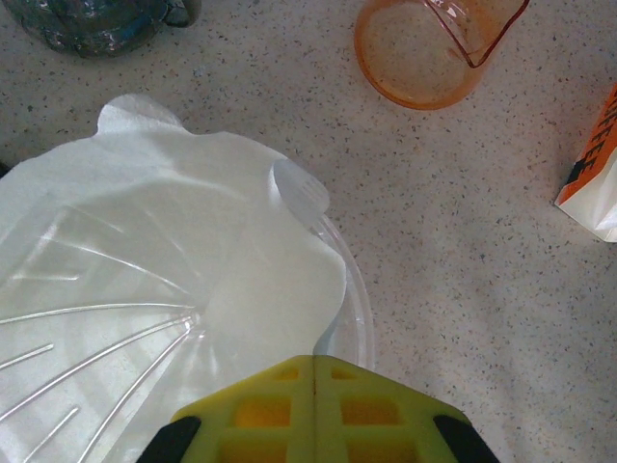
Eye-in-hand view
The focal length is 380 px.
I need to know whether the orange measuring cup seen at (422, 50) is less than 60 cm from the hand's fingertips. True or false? true
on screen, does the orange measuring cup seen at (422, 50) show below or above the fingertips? above
